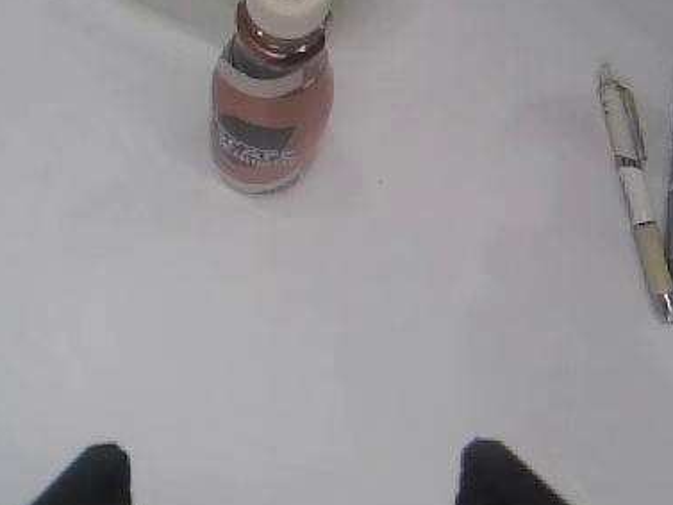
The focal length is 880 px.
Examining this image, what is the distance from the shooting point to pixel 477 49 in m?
0.512

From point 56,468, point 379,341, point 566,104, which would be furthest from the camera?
point 566,104

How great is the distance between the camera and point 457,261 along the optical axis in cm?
47.8

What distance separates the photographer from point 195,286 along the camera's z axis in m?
0.454

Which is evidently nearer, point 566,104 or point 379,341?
point 379,341

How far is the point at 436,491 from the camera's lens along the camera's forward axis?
44.5cm

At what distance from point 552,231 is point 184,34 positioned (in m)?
0.230

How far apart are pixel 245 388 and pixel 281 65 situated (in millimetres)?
174

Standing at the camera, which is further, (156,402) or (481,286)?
(481,286)

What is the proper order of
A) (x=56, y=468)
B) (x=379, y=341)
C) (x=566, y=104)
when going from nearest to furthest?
(x=56, y=468), (x=379, y=341), (x=566, y=104)

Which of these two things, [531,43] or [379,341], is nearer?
[379,341]

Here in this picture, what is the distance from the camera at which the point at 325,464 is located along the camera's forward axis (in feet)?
1.445

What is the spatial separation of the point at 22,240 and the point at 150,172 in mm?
76

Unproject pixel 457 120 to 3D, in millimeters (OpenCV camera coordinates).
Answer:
(67, -74, 499)

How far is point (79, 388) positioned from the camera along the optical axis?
433 mm

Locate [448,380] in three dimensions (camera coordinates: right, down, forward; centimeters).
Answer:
(5.8, 6.7, 46.0)

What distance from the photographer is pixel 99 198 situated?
1.505 ft

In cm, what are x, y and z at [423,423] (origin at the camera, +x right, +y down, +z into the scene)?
(4.5, 8.8, 45.3)

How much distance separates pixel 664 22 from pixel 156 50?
0.295 metres

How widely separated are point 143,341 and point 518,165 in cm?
22.7

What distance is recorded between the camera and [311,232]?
0.471 m

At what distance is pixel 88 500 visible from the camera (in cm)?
9.7

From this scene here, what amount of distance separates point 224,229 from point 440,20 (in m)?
0.176
